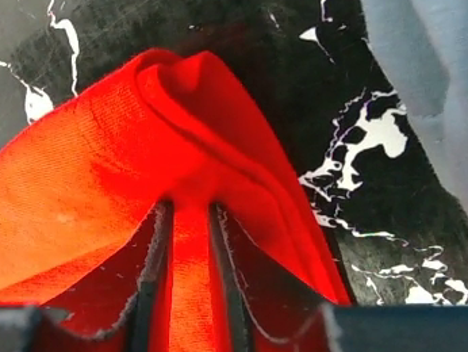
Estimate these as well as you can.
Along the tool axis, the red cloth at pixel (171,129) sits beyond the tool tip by 5 millimeters.
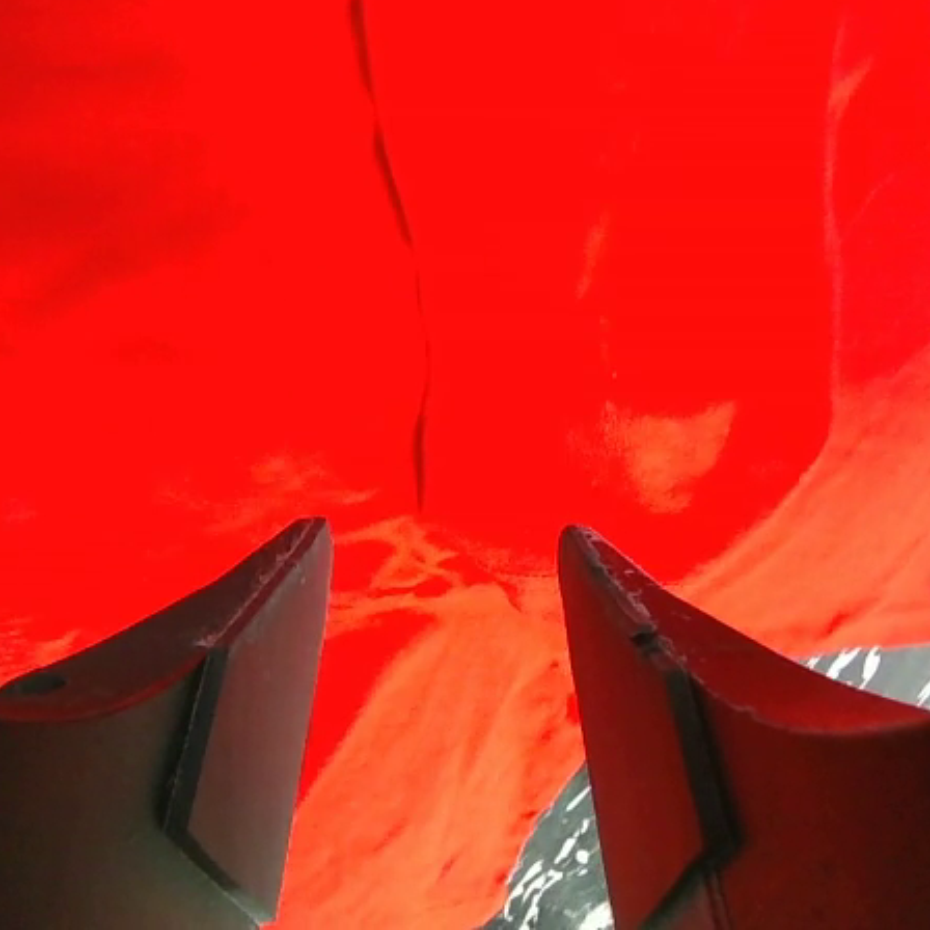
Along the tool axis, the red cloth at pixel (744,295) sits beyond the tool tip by 101 millimeters.
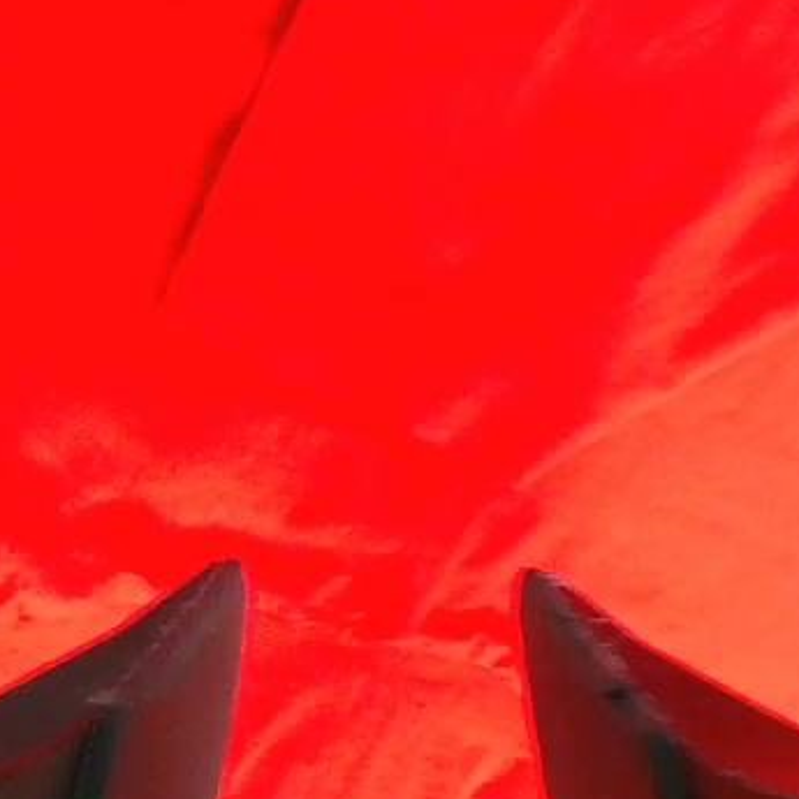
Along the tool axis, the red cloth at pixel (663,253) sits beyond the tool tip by 86 millimeters.
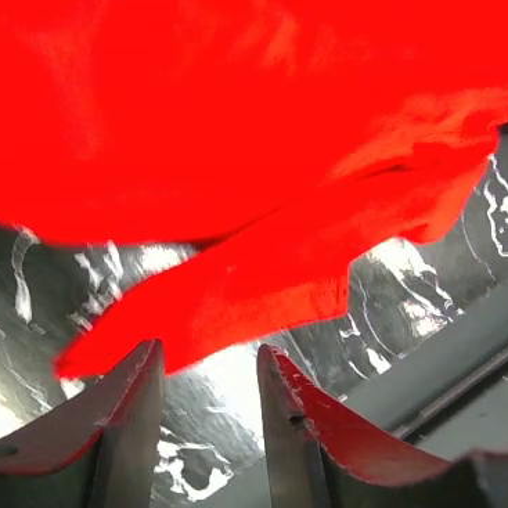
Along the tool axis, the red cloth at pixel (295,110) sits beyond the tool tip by 120 millimeters.
